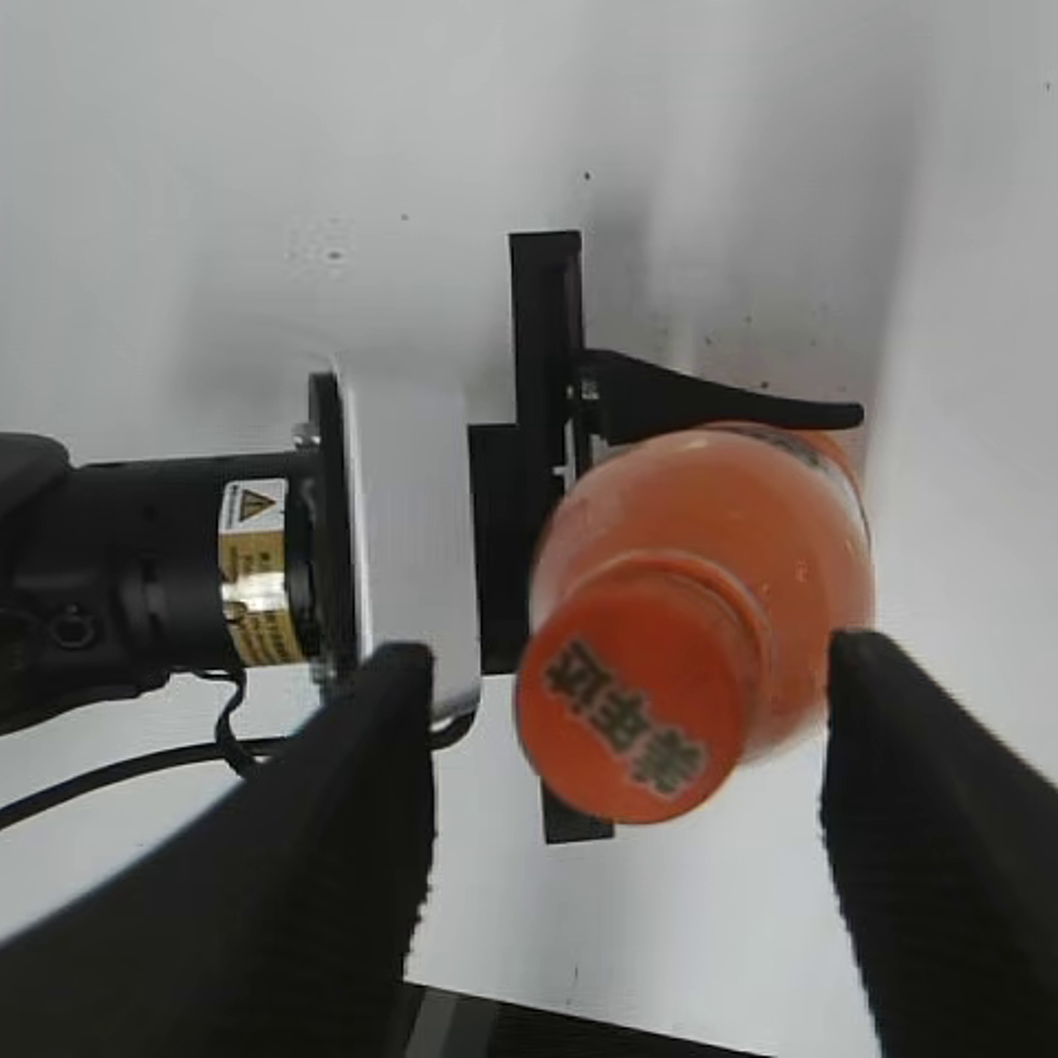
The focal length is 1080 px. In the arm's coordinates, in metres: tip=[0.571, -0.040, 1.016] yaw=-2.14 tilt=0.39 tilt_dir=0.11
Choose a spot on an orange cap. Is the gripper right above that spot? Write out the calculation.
Orange cap: pixel (644, 671)
Where the gripper would land: (632, 714)
Offset right in the image ≈ 0.001 m
Offset up in the image ≈ 0.006 m
Image right, in the arm's axes = (cos(yaw), sin(yaw)) = (cos(-2.14), sin(-2.14)) = (-0.539, -0.842)
Image up, in the arm's axes = (-sin(yaw), cos(yaw)) = (0.842, -0.539)
Move = offset right * image right + offset up * image up = 0.001 * (-0.539, -0.842) + 0.006 * (0.842, -0.539) = (0.005, -0.004) m
New position = tip + move = (0.571, -0.040) + (0.005, -0.004) = (0.576, -0.044) m
Length of the move = sqrt(0.005^2 + (-0.004)^2) = 0.006 m
Lined up (within 0.02 m)? 0.006 < 0.02, so yes
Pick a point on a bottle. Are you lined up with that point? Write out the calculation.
Bottle: pixel (704, 563)
Where the gripper would land: (632, 714)
Offset right in the image ≈ 0.006 m
Offset up in the image ≈ 0.015 m
Image right, in the arm's axes = (cos(yaw), sin(yaw)) = (cos(-2.14), sin(-2.14)) = (-0.539, -0.842)
Image up, in the arm's axes = (-sin(yaw), cos(yaw)) = (0.842, -0.539)
Move = offset right * image right + offset up * image up = 0.006 * (-0.539, -0.842) + 0.015 * (0.842, -0.539) = (0.009, -0.013) m
New position = tip + move = (0.571, -0.040) + (0.009, -0.013) = (0.580, -0.053) m
Length of the move = sqrt(0.009^2 + (-0.013)^2) = 0.016 m
Lined up (within 0.02 m)? 0.016 < 0.02, so yes
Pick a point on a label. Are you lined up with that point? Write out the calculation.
Label: pixel (252, 505)
Where the gripper would land: (632, 714)
Offset right in the image ≈ -0.114 m
Offset up in the image ≈ 0.005 m
Image right, in the arm's axes = (cos(yaw), sin(yaw)) = (cos(-2.14), sin(-2.14)) = (-0.539, -0.842)
Image up, in the arm's axes = (-sin(yaw), cos(yaw)) = (0.842, -0.539)
Move = offset right * image right + offset up * image up = -0.114 * (-0.539, -0.842) + 0.005 * (0.842, -0.539) = (0.066, 0.093) m
New position = tip + move = (0.571, -0.040) + (0.066, 0.093) = (0.637, 0.053) m
Length of the move = sqrt(0.066^2 + 0.093^2) = 0.114 m
Lined up (within 0.02 m)? 0.114 >= 0.02, so no
